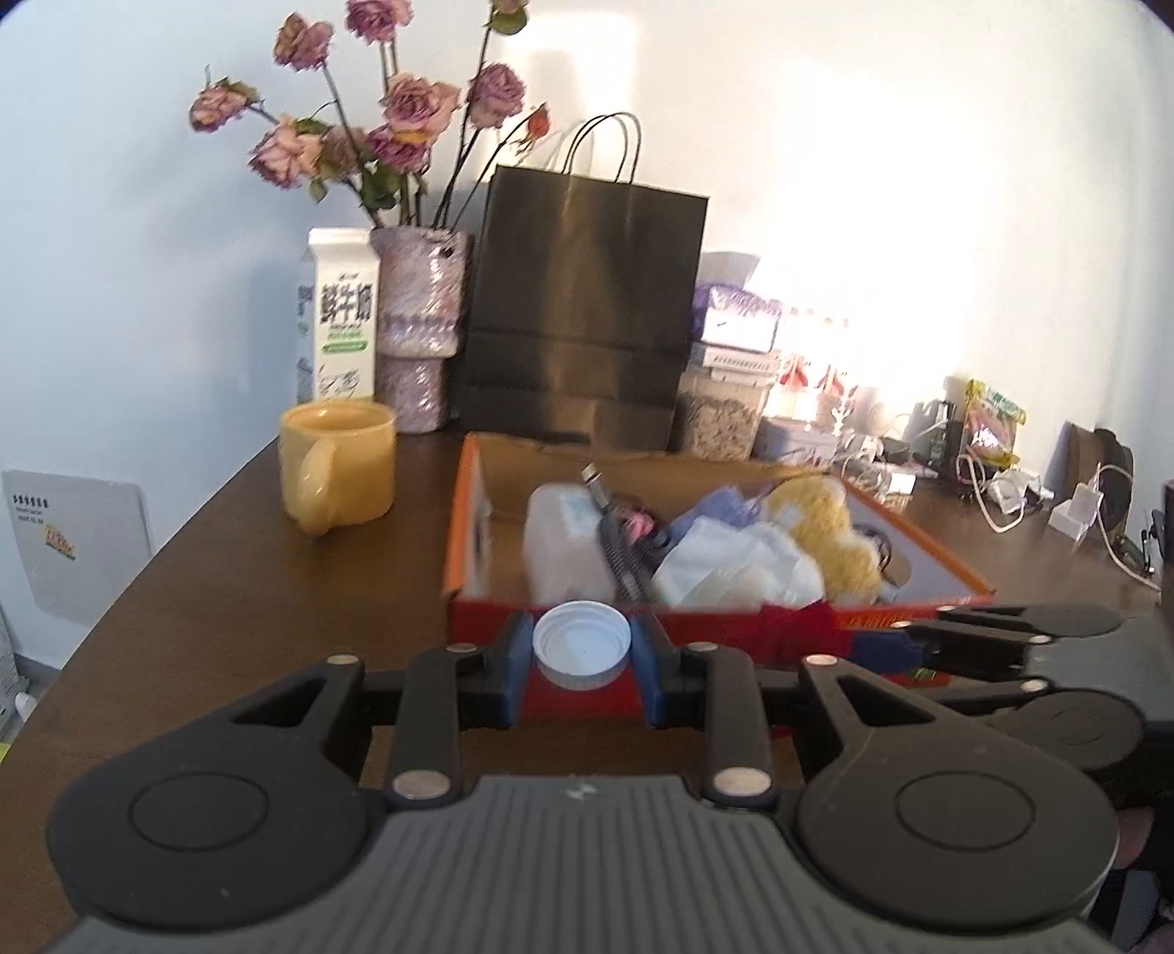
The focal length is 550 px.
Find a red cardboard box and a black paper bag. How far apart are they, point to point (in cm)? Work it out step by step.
Red cardboard box: at (499, 475), depth ≈ 43.4 cm
Black paper bag: at (580, 319), depth ≈ 61.6 cm
Offset in the image plane ≈ 19.6 cm
Depth offset = 61.6 − 43.4 = 18.2 cm
Total distance = √(offset in the image plane² + depth offset²) = √(19.6² + 18.2²) = 26.7 cm
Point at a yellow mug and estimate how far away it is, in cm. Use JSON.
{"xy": [336, 448], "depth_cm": 36.7}
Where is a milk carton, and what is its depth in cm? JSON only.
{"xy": [340, 266], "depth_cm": 49.2}
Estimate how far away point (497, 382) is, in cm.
63.0
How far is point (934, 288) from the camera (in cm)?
76.9
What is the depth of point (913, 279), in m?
0.759
